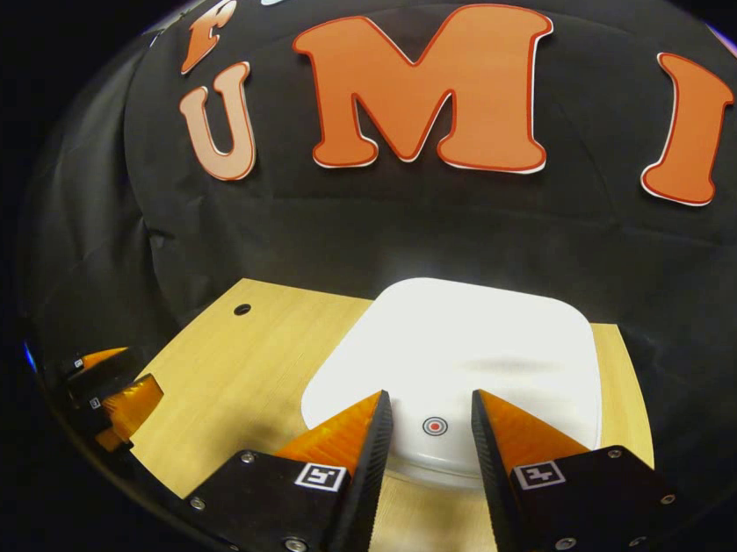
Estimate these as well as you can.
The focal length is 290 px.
pixel (x=632, y=368) z distance from camera: 34.7 cm
pixel (x=367, y=304) depth value: 65.3 cm
line length pixel (x=335, y=132) to pixel (x=462, y=227): 25.6 cm
